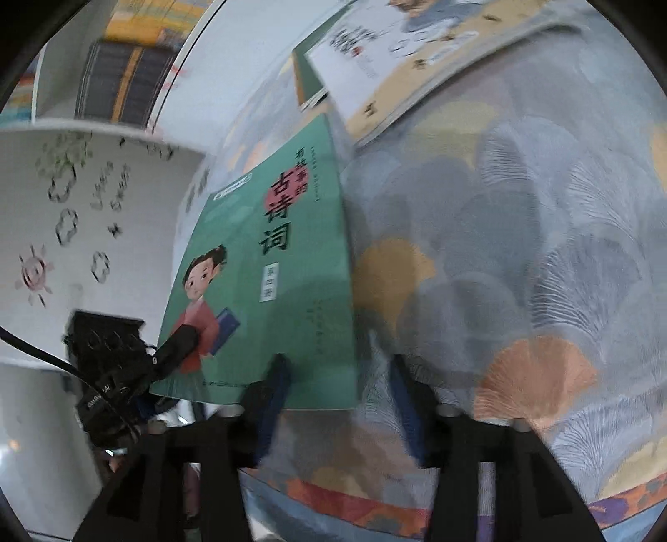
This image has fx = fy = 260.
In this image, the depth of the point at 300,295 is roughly 0.145 meters.
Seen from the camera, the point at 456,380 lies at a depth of 0.100 meters.
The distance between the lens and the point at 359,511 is 0.123 meters.
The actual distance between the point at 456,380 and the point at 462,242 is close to 0.061 meters.
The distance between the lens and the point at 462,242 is 0.102 meters.
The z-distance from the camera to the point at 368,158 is 0.142 meters.
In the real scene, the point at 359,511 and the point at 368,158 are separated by 0.226 meters, point to point.
